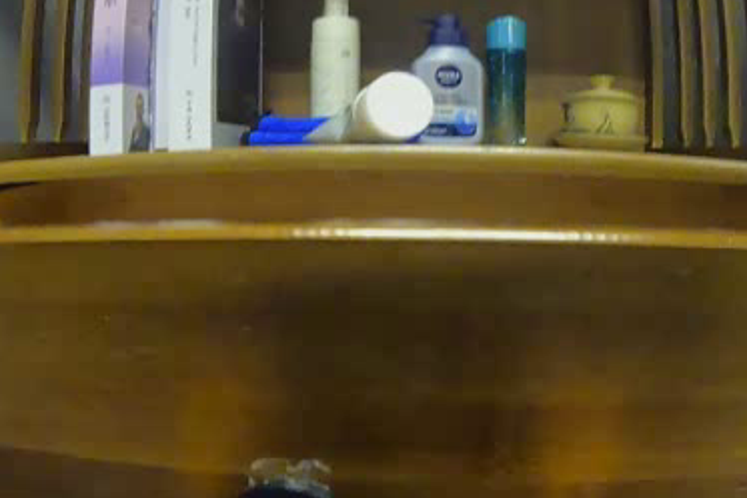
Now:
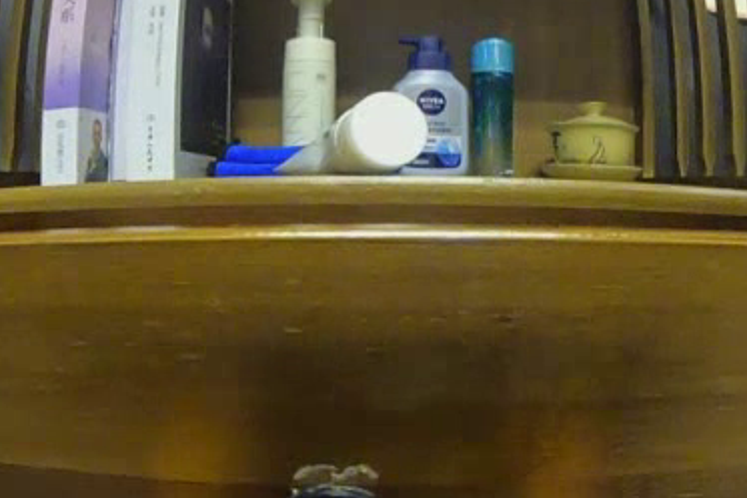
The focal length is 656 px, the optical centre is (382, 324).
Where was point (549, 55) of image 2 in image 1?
[562, 31]
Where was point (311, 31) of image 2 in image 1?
[336, 11]
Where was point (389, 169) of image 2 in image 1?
[405, 139]
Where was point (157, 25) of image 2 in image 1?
[193, 8]
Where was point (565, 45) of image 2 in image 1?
[578, 21]
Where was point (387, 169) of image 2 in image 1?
[403, 139]
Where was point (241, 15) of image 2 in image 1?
out of view
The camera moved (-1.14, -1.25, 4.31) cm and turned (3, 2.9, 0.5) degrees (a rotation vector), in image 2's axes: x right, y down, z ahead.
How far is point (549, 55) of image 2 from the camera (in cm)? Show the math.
In image 1: (562, 31)
Lens distortion: too large to triangulate
Depth by eye: about 58.5 cm
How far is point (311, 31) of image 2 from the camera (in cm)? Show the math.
In image 1: (336, 11)
Lens distortion: too large to triangulate
Depth by eye: about 49.2 cm
